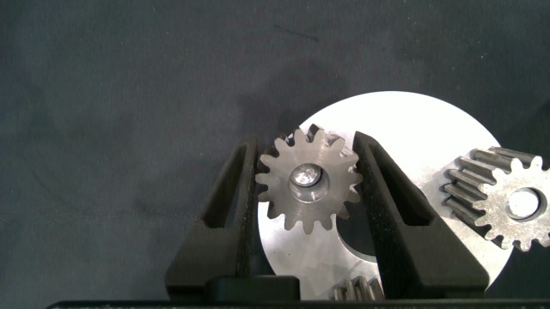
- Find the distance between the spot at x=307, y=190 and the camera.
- about 11.2 cm
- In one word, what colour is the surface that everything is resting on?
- Black
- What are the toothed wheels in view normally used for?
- Transmitting rotation in a machine
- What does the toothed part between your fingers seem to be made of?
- It seems to be made of grey metal.
